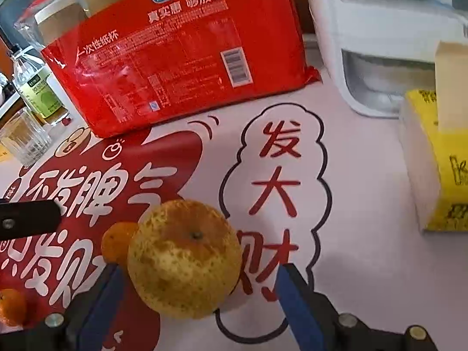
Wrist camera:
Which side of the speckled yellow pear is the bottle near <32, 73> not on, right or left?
right
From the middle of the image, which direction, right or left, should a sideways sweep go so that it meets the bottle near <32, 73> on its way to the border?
left
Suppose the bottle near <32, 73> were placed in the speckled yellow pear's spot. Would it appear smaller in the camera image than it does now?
no
